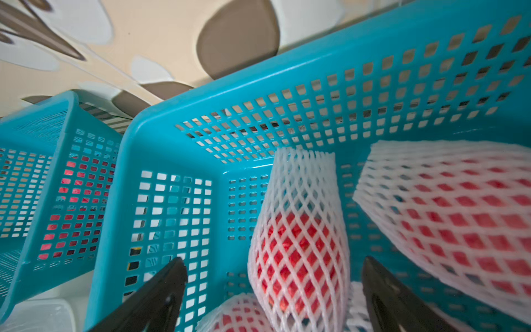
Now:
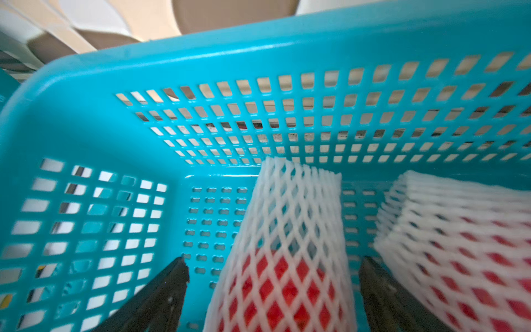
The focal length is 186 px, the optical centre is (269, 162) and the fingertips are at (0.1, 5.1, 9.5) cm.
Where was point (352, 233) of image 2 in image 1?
[349, 196]
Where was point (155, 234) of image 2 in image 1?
[209, 215]
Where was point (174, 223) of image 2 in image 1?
[220, 207]
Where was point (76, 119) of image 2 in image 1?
[154, 144]
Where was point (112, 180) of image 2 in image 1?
[178, 180]
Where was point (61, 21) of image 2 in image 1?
[131, 82]
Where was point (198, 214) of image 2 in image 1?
[235, 199]
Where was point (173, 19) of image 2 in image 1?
[199, 64]
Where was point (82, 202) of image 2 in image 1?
[164, 195]
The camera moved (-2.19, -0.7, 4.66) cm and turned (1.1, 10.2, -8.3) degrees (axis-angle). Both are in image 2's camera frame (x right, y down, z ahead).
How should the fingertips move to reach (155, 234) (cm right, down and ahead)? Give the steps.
Same point in image 1: (209, 215)
Lens distortion: small
Corrected for the turn = (209, 215) rotated by (-1.1, -10.2, 8.3) degrees = (161, 211)
Disparity in y = 211 - 234 = -23 px
Pixels from centre = 211 - 162 = 49 px
Depth = (focal length * move down - pixels from centre * move ahead) / disparity = (186 * (-0.7) - 49 * 4.66) / (-23) = (-130.2 - 228.34) / (-23) = -358.54 / (-23) = 15.6 cm
Right of the camera: about -9.6 cm
Down from the camera: about 5.6 cm
Offset = (right, down, depth) - fingertips = (-9.6, 5.6, 15.6) - (0.1, 5.1, 9.5) = (-9.7, 0.5, 6.1) cm
Is that point where the fingertips would close? no
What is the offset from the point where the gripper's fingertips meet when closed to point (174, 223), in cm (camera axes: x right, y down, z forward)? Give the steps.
Same point in image 1: (220, 207)
Lens distortion: small
Corrected for the turn = (220, 207) rotated by (-1.1, -10.2, 8.3) degrees = (175, 203)
Disparity in y = 203 - 223 = -20 px
Pixels from centre = 203 - 162 = 41 px
Depth = (focal length * move down - pixels from centre * move ahead) / disparity = (186 * (-0.7) - 41 * 4.66) / (-20) = (-130.2 - 191.06) / (-20) = -321.26 / (-20) = 16.1 cm
Right of the camera: about -8.2 cm
Down from the camera: about 4.9 cm
Offset = (right, down, depth) - fingertips = (-8.2, 4.9, 16.1) - (0.1, 5.1, 9.5) = (-8.3, -0.2, 6.6) cm
Is that point where the fingertips would close? no
